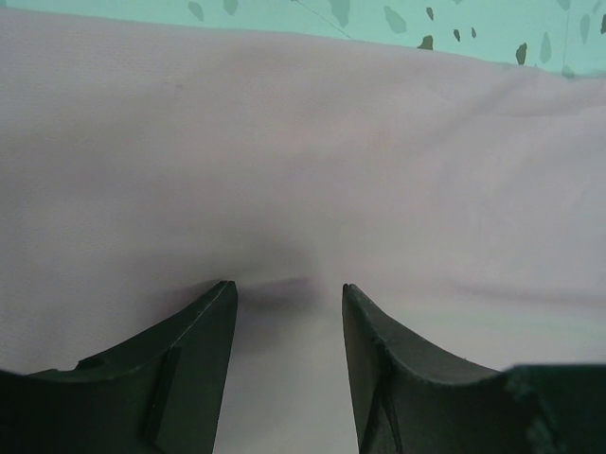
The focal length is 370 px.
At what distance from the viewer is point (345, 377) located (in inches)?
7.30

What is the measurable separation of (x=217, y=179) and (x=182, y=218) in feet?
0.07

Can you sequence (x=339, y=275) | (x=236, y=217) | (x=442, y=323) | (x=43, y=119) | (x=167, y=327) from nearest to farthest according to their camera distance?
(x=167, y=327) < (x=43, y=119) < (x=236, y=217) < (x=339, y=275) < (x=442, y=323)

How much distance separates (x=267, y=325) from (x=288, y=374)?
1.07 inches

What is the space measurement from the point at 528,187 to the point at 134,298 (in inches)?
8.86

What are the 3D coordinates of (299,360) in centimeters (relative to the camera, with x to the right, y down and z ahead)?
(-0.4, 6.2, 17.3)

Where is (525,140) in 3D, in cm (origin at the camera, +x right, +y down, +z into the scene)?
(12.9, -5.4, 21.9)

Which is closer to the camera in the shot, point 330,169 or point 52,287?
point 52,287

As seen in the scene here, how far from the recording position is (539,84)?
218mm

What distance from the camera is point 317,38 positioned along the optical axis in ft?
0.52

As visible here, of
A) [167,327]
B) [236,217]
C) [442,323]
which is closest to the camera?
[167,327]

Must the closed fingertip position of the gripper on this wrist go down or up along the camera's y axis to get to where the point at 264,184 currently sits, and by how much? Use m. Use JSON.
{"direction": "up", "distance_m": 0.043}

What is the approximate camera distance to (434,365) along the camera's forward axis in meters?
0.07

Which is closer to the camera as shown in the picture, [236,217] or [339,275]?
[236,217]

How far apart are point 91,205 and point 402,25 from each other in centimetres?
15.7

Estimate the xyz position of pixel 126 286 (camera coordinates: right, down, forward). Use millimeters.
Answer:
(-69, 21, 138)

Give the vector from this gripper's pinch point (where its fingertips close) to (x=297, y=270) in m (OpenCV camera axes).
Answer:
(0.003, -0.006, 0.019)

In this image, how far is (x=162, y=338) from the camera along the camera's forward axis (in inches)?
3.48

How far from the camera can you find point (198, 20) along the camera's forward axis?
5.40 inches

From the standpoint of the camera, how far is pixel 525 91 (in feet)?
0.70

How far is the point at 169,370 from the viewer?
2.94 inches

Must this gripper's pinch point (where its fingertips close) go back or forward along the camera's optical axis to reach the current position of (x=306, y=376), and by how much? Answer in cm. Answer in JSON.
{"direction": "forward", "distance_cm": 2.8}

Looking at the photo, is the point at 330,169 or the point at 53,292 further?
the point at 330,169

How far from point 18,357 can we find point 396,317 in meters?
0.16

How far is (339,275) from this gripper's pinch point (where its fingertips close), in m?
0.04

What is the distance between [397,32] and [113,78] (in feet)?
0.41

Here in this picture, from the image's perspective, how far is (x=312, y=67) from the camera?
0.519 ft
